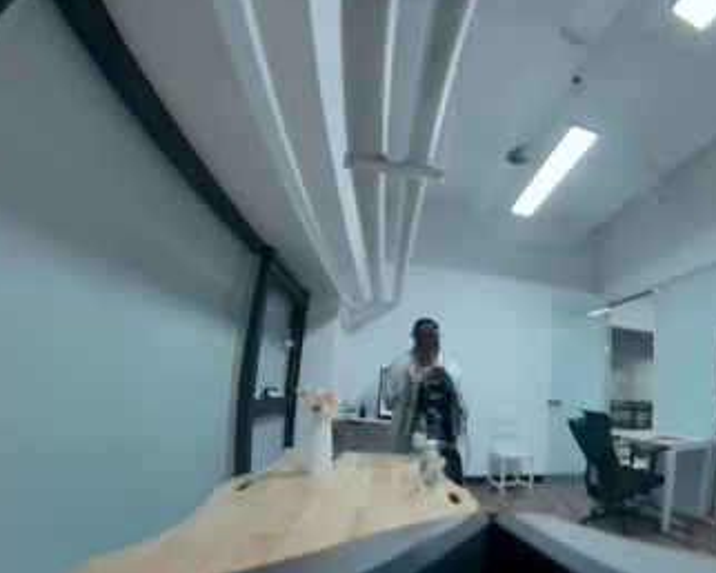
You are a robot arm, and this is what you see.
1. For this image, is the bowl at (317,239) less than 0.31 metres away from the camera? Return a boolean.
I can't answer that: there isn't a bowl in the photo.
2. If I'm looking through this camera, how far away is the spot at (690,454)? Roughly is fine.
1.8 metres
3. Which has the larger depth value, the table at (270,511) or the spot at (565,316)?
The spot at (565,316)
4. What is the direct line distance between the spot at (588,340) and the spot at (628,292)? Roughly is fine.
0.9 metres
